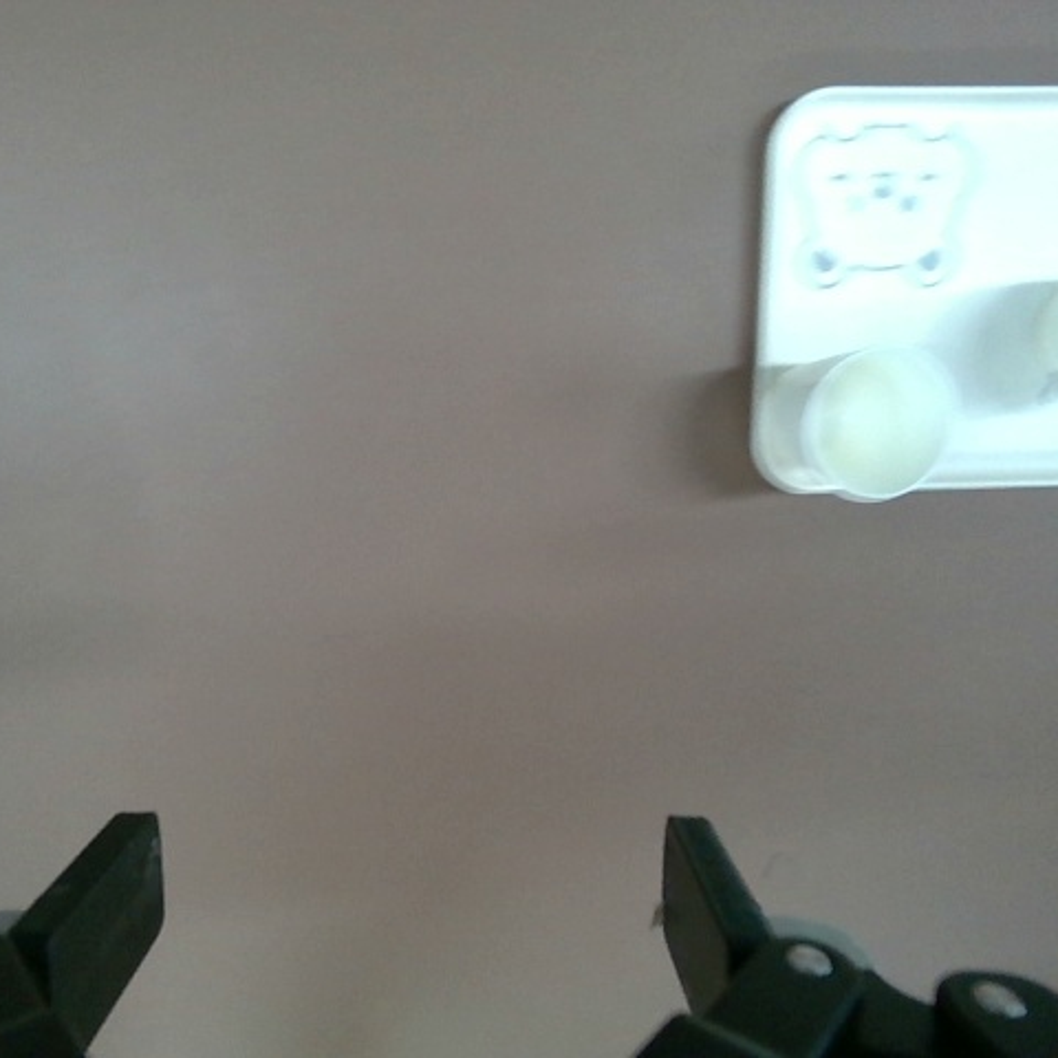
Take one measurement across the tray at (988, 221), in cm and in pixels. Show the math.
Physical size ≈ 22.5 cm
Opposite edges: (957, 89), (957, 488)
Size in pixels = 488 − 89 = 399 px
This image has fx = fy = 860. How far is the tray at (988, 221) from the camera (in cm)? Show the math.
Depth = focal length × physical size ÷ size in pixels = 860 × 22.5 ÷ 399 = 48.5 cm
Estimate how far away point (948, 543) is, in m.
0.529
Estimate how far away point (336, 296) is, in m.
0.479
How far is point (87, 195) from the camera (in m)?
0.461
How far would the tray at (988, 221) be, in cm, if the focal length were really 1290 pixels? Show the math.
Depth = focal length × physical size ÷ size in pixels = 1290 × 22.5 ÷ 399 = 72.7 cm
